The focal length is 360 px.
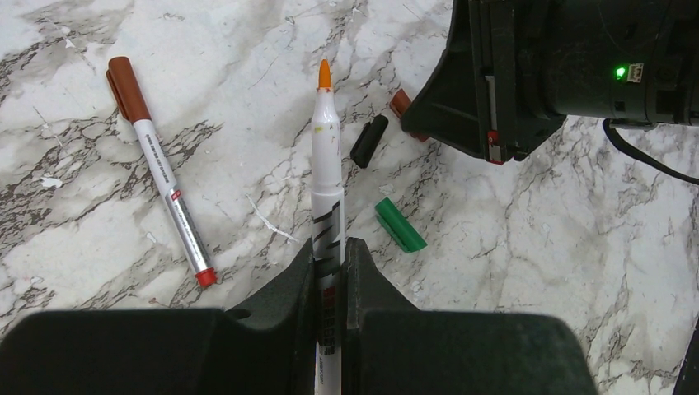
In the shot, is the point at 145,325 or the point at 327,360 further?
the point at 327,360

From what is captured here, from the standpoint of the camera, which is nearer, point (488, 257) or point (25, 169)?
point (25, 169)

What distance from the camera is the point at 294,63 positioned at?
25.4 cm

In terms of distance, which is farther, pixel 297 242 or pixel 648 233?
pixel 648 233

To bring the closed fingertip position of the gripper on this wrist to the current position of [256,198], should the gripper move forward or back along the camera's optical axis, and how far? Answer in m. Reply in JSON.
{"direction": "forward", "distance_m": 0.069}

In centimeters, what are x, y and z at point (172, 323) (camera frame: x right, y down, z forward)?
(-1.7, 1.2, 3.4)

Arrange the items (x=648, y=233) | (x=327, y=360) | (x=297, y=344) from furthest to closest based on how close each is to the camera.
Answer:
(x=648, y=233)
(x=327, y=360)
(x=297, y=344)

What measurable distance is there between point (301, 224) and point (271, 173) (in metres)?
0.04

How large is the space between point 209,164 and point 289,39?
112 mm

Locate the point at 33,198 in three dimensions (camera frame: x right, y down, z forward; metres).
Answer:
(-0.163, -0.002, 0.180)

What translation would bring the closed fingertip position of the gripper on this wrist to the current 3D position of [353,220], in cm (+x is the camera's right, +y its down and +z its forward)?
(0.8, -0.6, 8.5)

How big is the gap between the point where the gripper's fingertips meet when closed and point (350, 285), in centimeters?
5.6

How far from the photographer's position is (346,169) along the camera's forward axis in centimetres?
24.4

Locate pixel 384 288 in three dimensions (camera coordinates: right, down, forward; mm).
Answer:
(8, 22, 92)

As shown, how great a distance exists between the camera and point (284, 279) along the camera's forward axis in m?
0.10

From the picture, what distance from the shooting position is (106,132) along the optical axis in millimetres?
200

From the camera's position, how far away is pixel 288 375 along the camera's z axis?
6.5cm

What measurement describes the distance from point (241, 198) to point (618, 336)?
0.30m

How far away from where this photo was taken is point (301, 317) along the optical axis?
8.1cm

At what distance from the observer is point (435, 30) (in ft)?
1.02

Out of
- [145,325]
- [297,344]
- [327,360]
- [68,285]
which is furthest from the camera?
[68,285]

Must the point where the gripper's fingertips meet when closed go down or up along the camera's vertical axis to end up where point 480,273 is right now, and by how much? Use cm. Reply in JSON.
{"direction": "down", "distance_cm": 3.3}

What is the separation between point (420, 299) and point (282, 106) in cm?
15.9

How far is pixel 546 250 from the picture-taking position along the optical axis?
11.05 inches

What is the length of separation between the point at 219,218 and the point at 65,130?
0.311ft

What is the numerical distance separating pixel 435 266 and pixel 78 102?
23.9cm

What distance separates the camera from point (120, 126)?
20.4 cm
